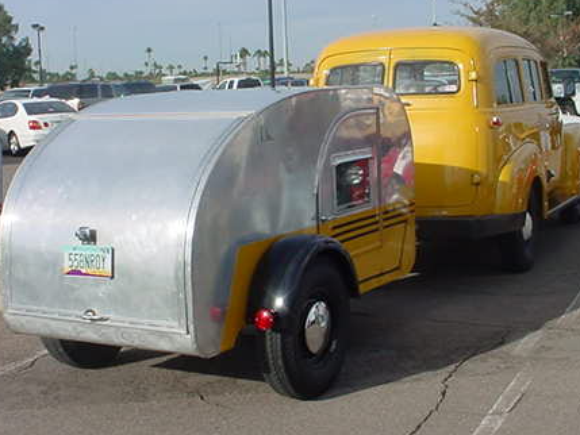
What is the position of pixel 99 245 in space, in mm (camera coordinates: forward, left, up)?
(5496, 1062, -154)

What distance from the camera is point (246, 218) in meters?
5.60

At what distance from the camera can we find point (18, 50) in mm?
65494

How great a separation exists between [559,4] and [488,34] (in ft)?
229

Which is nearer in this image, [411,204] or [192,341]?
[192,341]

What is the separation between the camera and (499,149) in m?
8.54

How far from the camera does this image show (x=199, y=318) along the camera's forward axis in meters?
5.30

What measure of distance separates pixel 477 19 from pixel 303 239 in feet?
132

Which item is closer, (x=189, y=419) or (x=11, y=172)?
(x=189, y=419)

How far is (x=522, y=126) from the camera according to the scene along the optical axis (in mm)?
9152

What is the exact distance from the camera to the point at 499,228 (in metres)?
8.50

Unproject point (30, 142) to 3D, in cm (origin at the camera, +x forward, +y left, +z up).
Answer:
(2529, 666, 193)

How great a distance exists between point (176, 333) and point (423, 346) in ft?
7.39

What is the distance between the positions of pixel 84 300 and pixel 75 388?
0.91m

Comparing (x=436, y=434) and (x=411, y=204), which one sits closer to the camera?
(x=436, y=434)

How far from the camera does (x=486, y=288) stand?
873cm

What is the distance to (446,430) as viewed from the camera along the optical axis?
17.2ft

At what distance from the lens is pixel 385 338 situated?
718cm

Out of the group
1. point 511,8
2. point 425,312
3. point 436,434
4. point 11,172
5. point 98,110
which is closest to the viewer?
point 436,434

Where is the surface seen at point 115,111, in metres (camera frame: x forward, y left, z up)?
(6.32, 1.12, 0.68)

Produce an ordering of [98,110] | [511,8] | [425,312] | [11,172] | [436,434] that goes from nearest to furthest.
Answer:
[436,434] < [98,110] < [425,312] < [11,172] < [511,8]

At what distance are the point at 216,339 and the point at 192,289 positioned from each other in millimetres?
372

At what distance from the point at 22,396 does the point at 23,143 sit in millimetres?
20233
